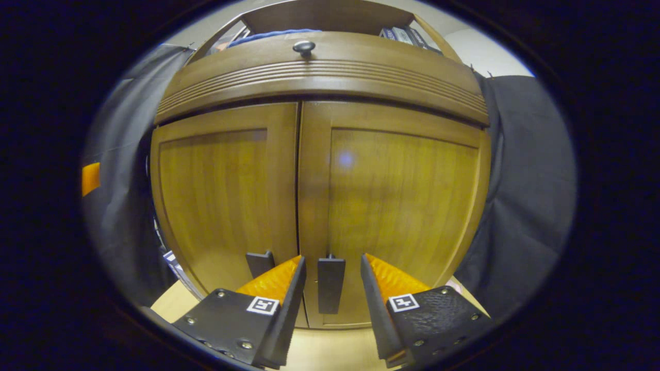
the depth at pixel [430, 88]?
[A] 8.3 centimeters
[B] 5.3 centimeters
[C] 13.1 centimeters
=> C
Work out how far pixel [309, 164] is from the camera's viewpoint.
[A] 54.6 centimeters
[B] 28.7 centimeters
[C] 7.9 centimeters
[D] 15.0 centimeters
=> D
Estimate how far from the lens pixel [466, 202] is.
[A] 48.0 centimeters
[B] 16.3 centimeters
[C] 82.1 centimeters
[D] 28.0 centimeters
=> B
